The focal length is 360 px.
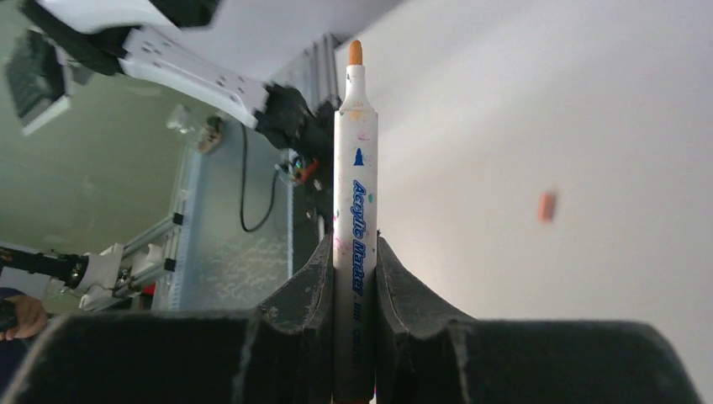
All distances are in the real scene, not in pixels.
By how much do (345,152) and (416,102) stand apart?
0.505 metres

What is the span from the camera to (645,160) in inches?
14.12

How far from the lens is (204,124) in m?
0.933

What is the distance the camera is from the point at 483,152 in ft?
1.552

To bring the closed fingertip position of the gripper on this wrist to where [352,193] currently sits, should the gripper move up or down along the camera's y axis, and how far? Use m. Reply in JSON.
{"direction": "up", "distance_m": 0.019}

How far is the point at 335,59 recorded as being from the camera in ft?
2.506

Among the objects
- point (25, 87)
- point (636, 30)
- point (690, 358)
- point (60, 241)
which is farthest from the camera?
point (60, 241)

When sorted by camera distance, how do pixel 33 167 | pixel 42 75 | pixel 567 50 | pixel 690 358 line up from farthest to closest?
pixel 33 167 → pixel 42 75 → pixel 567 50 → pixel 690 358

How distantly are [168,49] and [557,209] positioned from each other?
1.784 ft

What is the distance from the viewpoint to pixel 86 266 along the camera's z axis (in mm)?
940

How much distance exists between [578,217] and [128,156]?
1611 millimetres

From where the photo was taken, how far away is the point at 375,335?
102 millimetres

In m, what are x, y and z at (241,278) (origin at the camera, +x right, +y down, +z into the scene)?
(-0.220, 0.142, 0.675)

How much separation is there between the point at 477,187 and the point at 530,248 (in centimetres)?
10.3

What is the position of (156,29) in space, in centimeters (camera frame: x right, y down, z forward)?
(-43.3, -36.9, 76.7)

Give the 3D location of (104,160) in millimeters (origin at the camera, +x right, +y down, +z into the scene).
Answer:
(-1039, -170, 1464)

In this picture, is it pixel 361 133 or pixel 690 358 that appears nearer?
pixel 361 133

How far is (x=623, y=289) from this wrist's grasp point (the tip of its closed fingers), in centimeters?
31.3

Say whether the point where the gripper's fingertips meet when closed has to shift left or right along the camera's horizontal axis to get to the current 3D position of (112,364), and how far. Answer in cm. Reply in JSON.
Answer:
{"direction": "left", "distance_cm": 2.0}

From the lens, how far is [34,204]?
155.1 cm

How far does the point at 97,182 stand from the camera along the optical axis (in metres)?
1.533

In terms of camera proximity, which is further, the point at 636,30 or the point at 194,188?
the point at 194,188

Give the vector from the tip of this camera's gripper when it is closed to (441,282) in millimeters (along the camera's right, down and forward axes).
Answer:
(102, 81, 292)

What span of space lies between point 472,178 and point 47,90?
77.1cm

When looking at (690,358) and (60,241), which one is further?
(60,241)

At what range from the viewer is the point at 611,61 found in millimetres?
415

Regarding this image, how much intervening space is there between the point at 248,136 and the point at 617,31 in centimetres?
71.7
